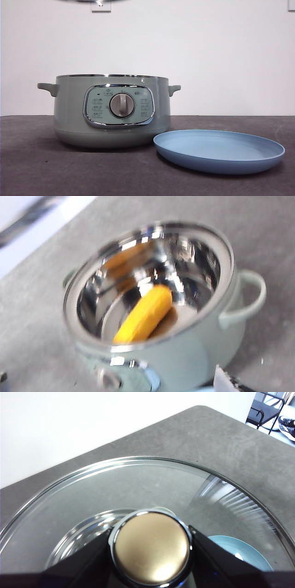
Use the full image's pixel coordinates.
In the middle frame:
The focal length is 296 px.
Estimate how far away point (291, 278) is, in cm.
47.1
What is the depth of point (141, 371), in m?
0.345
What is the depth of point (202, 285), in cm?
45.7
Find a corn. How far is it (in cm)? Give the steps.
Position in the image: (143, 313)
Edges: (133, 308), (155, 327)
Apparent size = √((155 − 133)² + (327 − 308)²) = 29 px
Real size ≈ 4.4 cm
Distance from the camera = focal length × real size / apparent size = 296 × 4.4 / 29 = 44.9 cm
